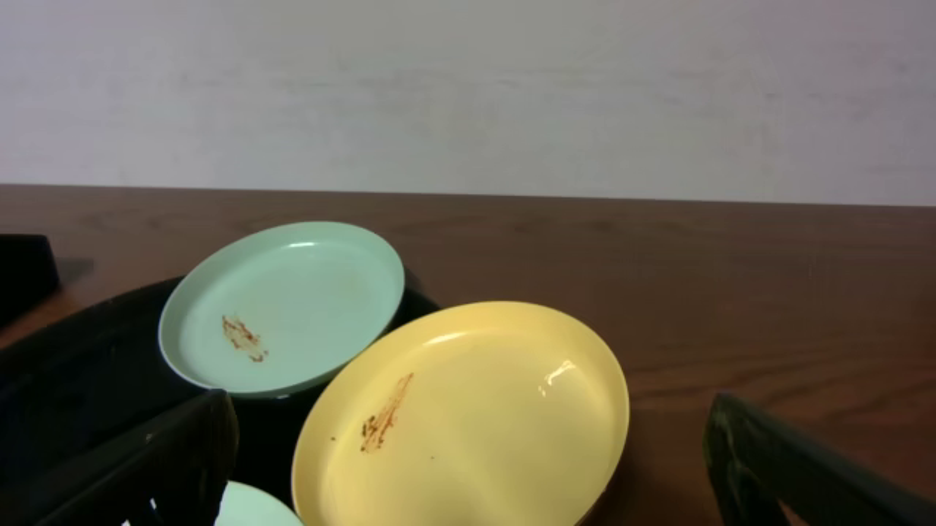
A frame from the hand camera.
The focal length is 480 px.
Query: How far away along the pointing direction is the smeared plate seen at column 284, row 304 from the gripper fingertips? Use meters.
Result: 0.276 m
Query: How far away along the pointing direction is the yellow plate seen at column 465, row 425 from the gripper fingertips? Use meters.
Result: 0.139 m
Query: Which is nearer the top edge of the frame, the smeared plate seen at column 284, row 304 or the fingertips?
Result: The smeared plate seen at column 284, row 304
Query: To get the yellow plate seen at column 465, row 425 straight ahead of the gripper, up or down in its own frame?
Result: Down
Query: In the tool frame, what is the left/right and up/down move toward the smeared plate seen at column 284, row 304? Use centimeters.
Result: Left 15.4 cm; down 12.9 cm
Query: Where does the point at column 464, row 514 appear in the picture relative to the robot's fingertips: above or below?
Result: Below
